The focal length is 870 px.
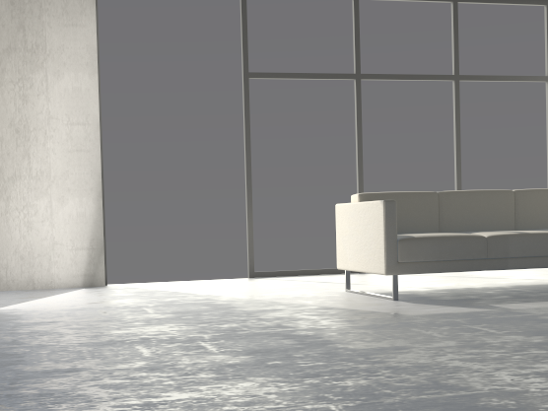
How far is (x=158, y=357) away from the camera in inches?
125

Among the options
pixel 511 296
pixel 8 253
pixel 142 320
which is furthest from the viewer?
pixel 8 253

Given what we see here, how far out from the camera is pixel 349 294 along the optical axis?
18.6 feet

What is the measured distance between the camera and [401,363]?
9.59 ft

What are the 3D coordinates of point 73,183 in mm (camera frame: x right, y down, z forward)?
(-1606, -173, 6944)

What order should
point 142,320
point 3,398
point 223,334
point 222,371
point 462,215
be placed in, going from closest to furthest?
point 3,398 → point 222,371 → point 223,334 → point 142,320 → point 462,215

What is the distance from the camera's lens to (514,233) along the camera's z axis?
212 inches

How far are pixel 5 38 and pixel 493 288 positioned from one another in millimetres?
4125

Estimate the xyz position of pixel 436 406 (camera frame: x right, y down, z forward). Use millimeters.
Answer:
(415, 516, 2238)

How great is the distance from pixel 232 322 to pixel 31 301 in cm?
210

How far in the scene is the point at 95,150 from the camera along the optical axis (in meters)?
7.00

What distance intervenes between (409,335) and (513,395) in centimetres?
125

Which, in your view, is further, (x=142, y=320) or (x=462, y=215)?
(x=462, y=215)

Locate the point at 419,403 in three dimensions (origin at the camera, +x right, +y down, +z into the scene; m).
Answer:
(0.38, 0.52, 2.28)

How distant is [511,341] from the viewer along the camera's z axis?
3.37m

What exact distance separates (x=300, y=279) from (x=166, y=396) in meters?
4.81

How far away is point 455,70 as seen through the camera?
320 inches

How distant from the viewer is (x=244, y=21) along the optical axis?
7558mm

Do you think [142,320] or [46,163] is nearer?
[142,320]

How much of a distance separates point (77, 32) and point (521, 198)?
3.64 meters

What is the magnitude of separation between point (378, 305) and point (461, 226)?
1.29m

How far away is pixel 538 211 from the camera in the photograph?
609 cm

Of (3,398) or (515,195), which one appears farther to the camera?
(515,195)
